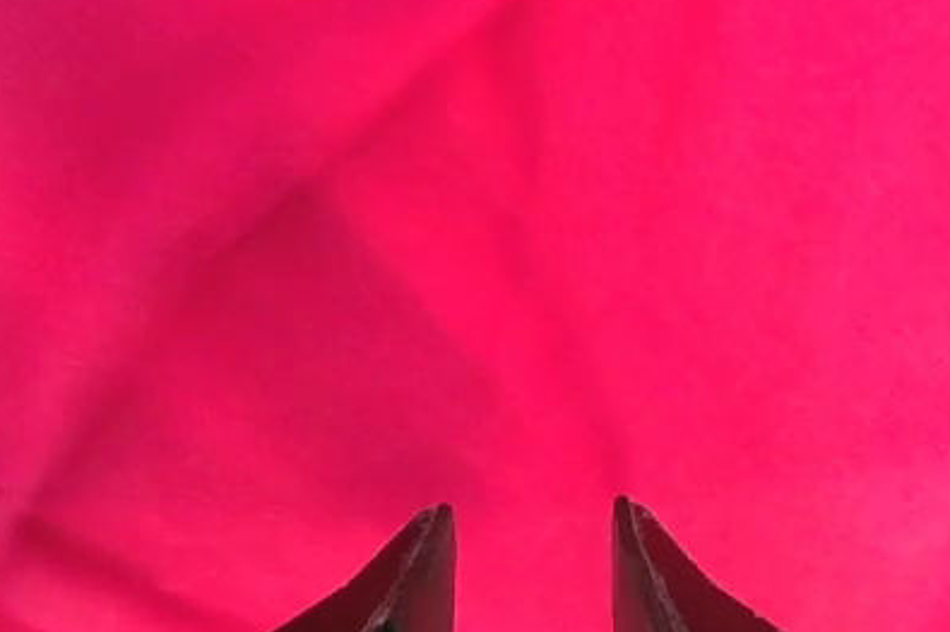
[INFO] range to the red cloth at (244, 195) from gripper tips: 67 mm
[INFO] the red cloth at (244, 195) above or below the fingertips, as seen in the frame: above
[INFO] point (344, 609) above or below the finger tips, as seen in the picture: below
